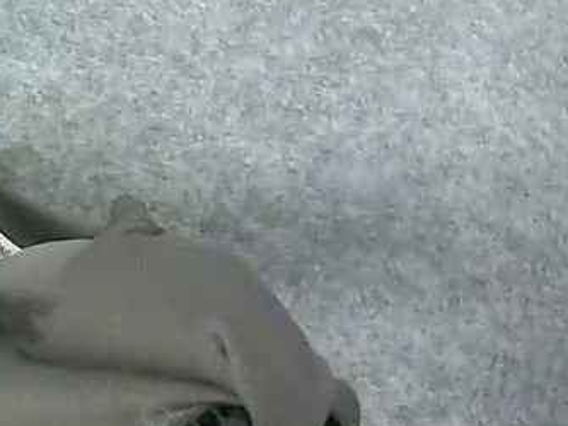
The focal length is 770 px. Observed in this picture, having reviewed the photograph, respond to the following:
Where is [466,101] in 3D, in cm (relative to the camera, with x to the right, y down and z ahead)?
(8.6, -5.3, 36.5)

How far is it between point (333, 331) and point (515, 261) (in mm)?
91

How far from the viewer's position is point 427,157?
35.5cm

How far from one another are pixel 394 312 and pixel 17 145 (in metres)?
0.176

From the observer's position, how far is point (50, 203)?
331mm

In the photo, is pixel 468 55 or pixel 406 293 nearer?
pixel 406 293

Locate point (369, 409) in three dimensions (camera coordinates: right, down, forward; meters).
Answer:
(0.036, 0.084, 0.320)

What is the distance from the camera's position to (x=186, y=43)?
0.358 m

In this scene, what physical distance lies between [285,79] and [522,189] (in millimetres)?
121

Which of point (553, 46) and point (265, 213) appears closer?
point (265, 213)

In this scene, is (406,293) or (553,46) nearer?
(406,293)

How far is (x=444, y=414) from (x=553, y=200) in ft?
0.375

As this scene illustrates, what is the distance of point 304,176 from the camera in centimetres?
34.6

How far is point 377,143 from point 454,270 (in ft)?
0.222

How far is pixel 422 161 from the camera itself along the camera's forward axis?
0.355 m

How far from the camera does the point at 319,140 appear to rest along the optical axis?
1.154 ft

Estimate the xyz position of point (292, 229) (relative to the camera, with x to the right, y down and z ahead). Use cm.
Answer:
(0.4, 0.7, 33.9)

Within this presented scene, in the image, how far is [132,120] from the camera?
345mm

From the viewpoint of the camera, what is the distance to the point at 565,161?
362 mm

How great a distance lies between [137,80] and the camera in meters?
0.350
